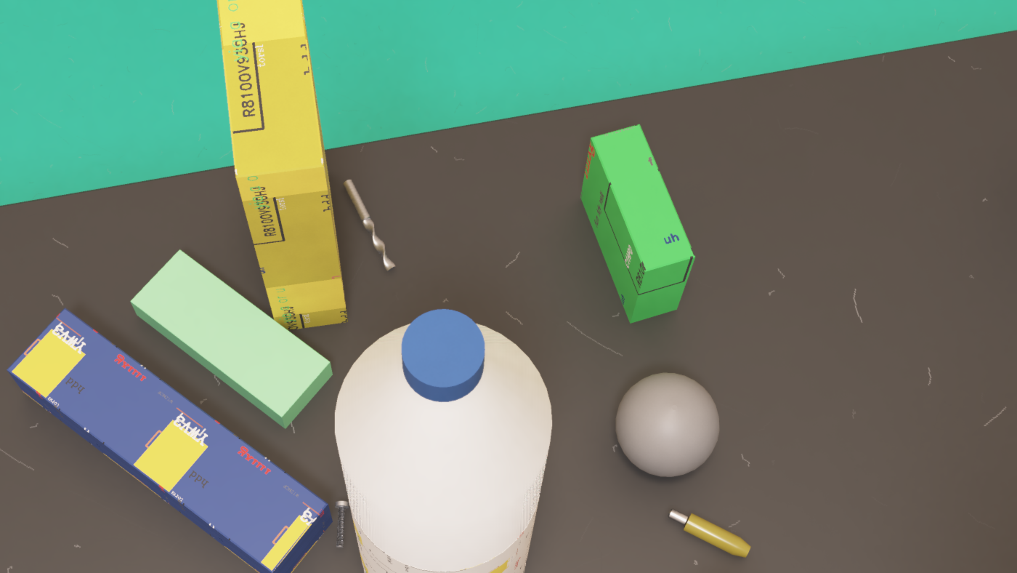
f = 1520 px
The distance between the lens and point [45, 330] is 83.4 centimetres.
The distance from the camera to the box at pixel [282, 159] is 70.9 centimetres.
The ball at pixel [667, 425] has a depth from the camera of 80.6 centimetres.
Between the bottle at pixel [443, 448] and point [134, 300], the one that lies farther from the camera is point [134, 300].
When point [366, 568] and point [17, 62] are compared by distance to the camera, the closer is point [366, 568].
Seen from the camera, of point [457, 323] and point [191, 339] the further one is point [191, 339].
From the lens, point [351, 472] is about 60.4 centimetres away.
